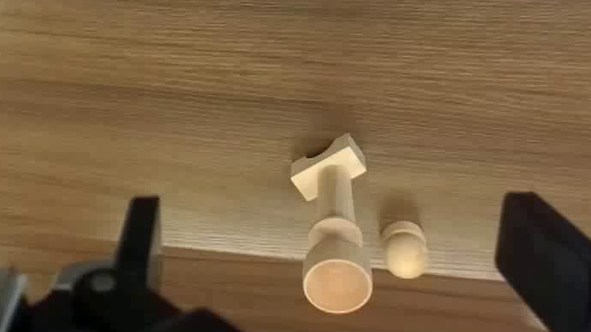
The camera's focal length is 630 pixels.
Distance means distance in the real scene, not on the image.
The estimated distance from pixel [425, 114] to pixel [291, 210] is 16.0 centimeters.
Pixel [204, 142] sits 59.4 centimeters from the camera.
Checking pixel [138, 322] against pixel [291, 210], the one with less depth is pixel [138, 322].
